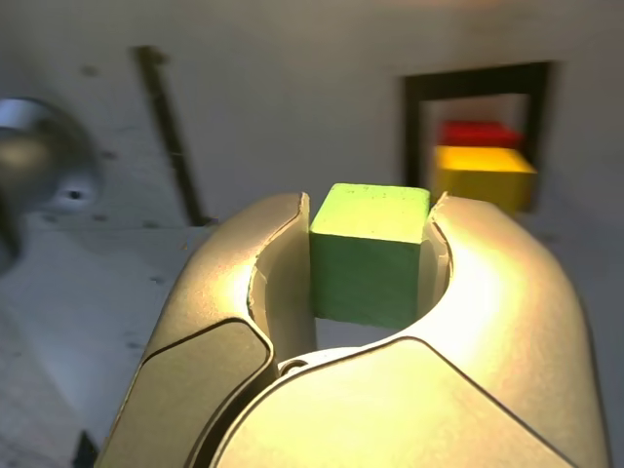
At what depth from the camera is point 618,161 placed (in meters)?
0.257

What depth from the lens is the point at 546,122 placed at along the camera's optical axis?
25.3 centimetres

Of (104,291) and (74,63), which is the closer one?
(74,63)

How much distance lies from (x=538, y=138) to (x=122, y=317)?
1.435ft

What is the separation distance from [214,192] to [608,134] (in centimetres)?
29.1

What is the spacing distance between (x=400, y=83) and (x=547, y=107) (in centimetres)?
9.7

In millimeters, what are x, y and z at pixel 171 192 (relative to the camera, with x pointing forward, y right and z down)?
(334, -121, -37)

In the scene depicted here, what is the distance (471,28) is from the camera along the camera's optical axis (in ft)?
0.767

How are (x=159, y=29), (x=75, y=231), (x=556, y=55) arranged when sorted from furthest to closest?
(x=75, y=231), (x=159, y=29), (x=556, y=55)

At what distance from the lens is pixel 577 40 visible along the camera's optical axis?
0.227 metres

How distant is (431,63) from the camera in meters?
0.248

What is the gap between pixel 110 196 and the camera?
13.71 inches

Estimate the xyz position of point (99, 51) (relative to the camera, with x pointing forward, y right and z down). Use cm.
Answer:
(28.3, -15.7, -13.8)

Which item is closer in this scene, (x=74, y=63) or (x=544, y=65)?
(x=544, y=65)

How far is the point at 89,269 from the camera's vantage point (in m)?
0.401

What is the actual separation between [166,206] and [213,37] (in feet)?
0.492

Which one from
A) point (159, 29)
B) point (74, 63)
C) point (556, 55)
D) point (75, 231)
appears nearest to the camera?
point (556, 55)

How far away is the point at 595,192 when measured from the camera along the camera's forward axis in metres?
0.270

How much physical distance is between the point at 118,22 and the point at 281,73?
0.405ft

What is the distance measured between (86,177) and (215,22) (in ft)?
0.575

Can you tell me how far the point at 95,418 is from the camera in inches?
22.00

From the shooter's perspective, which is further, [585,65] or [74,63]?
[74,63]

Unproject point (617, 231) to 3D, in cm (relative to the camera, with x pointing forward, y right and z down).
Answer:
(28.1, 23.0, -0.2)
